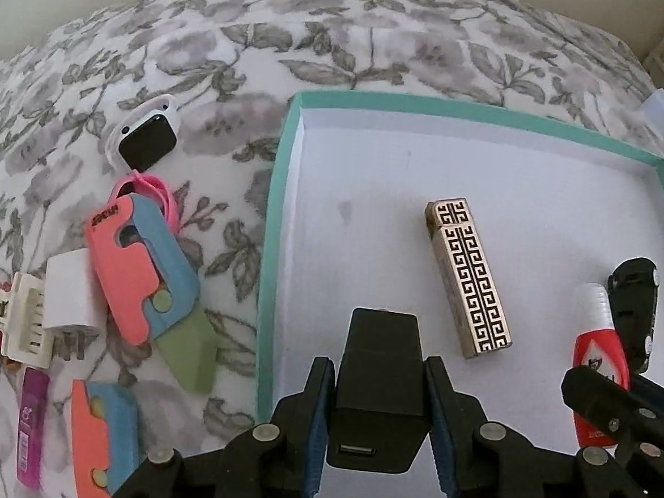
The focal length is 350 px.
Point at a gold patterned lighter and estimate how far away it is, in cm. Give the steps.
Location: (469, 277)
Opposite edges: (443, 282), (489, 269)
Apparent size = √((489 - 443)² + (282 - 269)²) = 48 px
Actual size ≈ 2.3 cm
Depth = focal length × actual size / apparent size = 350 × 2.3 / 48 = 16.8 cm
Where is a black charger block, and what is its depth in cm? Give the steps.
Location: (380, 399)
Opposite edges: (335, 387), (428, 396)
Apparent size = √((428 - 335)² + (396 - 387)²) = 93 px
Actual size ≈ 2.7 cm
Depth = focal length × actual size / apparent size = 350 × 2.7 / 93 = 10.2 cm
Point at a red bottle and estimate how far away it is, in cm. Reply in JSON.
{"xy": [600, 360], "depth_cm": 12.2}
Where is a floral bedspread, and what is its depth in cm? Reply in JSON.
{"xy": [387, 37], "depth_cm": 22.6}
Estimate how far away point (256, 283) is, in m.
0.166
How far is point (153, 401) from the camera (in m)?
0.140
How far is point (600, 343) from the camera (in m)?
0.124
